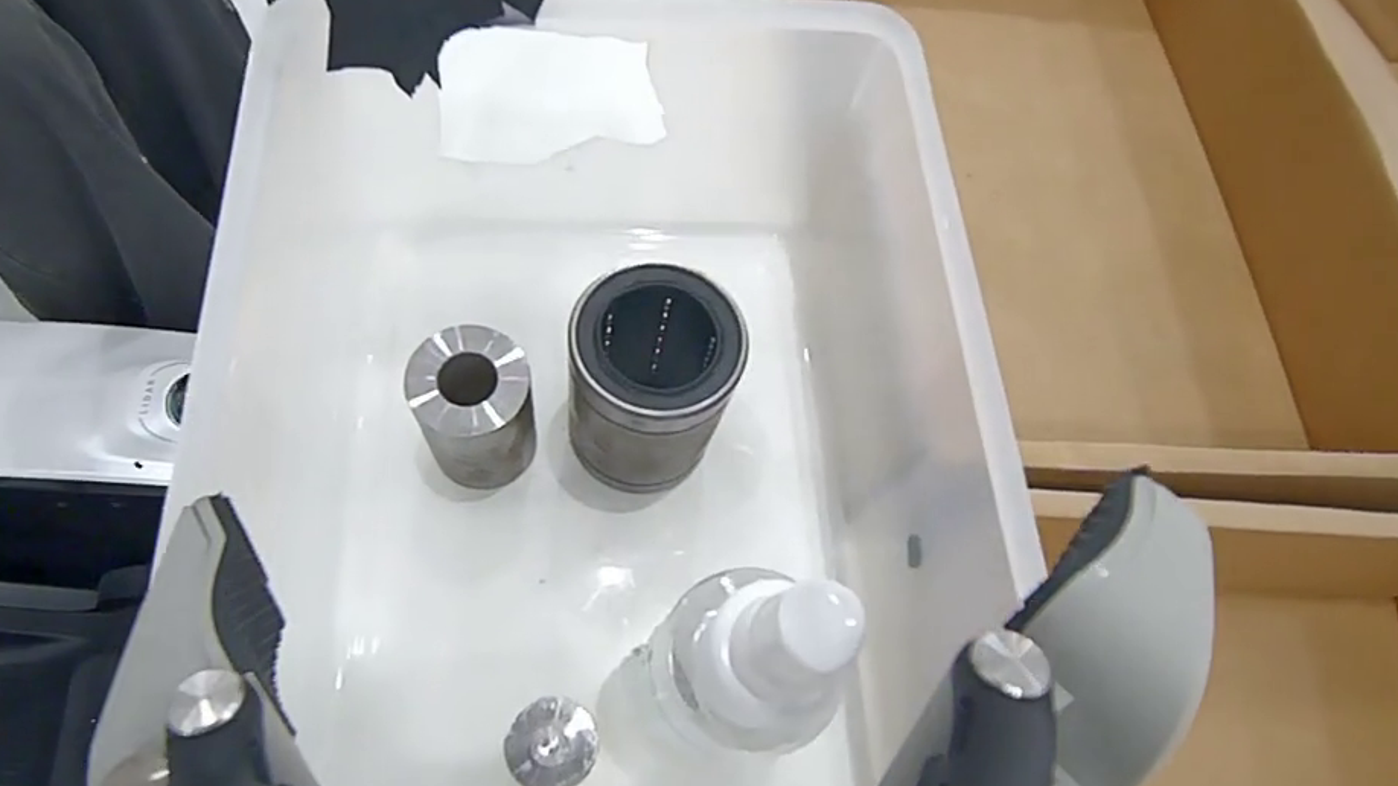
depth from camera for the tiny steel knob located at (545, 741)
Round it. 19 centimetres
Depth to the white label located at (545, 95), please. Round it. 24 centimetres
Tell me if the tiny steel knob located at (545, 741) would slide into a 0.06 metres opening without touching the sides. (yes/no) yes
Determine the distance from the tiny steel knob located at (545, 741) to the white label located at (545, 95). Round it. 20 centimetres
